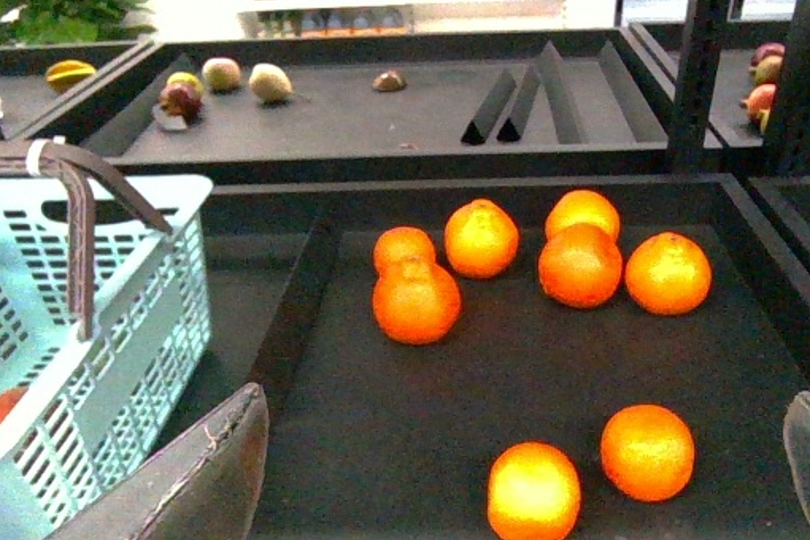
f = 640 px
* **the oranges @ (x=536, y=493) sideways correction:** 3.8 centimeters to the right
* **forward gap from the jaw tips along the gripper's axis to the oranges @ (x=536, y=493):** 25.6 centimeters
